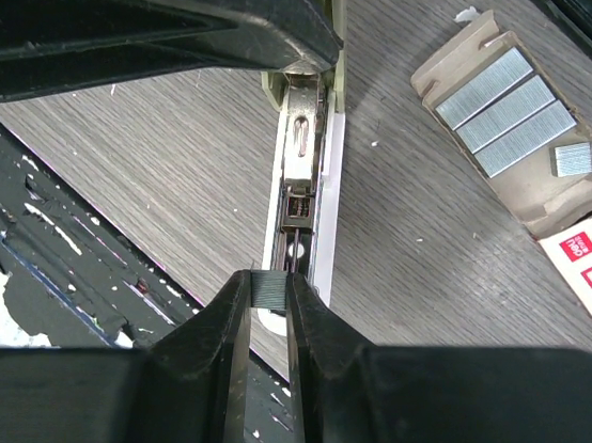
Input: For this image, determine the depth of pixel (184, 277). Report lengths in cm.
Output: The camera is 23.6 centimetres from pixel (184, 277).
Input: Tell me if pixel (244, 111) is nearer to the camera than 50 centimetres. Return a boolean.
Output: True
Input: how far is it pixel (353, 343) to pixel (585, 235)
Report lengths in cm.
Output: Around 13.5 centimetres, point to point.
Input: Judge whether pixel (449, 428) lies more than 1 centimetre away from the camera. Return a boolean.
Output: True
